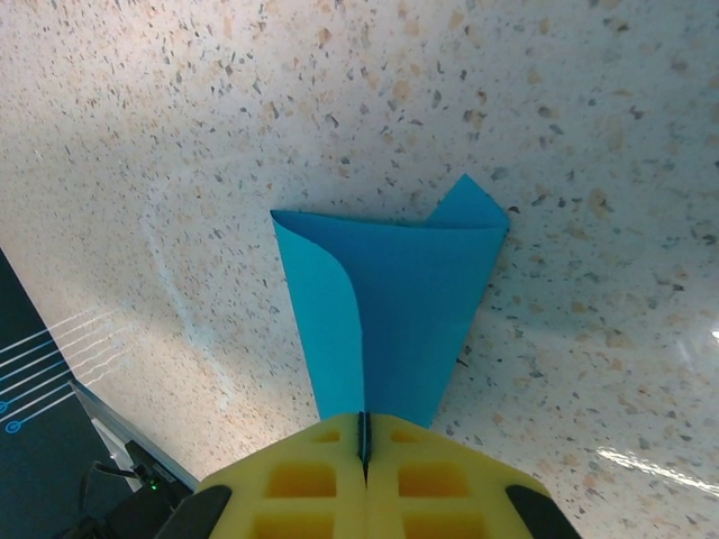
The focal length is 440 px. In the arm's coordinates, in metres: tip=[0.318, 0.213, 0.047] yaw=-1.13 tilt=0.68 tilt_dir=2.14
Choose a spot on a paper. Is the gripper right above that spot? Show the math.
Paper: pixel (418, 286)
Where the gripper would land: (438, 362)
Error right in the picture ≈ -0.005 m
Error up in the picture ≈ 0.022 m
Picture right, in the arm's axes = (cos(yaw), sin(yaw)) = (cos(-1.13), sin(-1.13)) = (0.427, -0.904)
Picture up, in the arm's axes = (-sin(yaw), cos(yaw)) = (0.904, 0.427)
Move = error right × picture right + error up × picture up = -0.005 × (0.427, -0.904) + 0.022 × (0.904, 0.427) = (0.018, 0.014) m
New position = tip + move = (0.318, 0.213) + (0.018, 0.014) = (0.336, 0.227) m
Length of the move = √(0.018² + 0.014²) = 0.023 m
Lined up (within 0.02 m)? 0.023 ≥ 0.02, so no
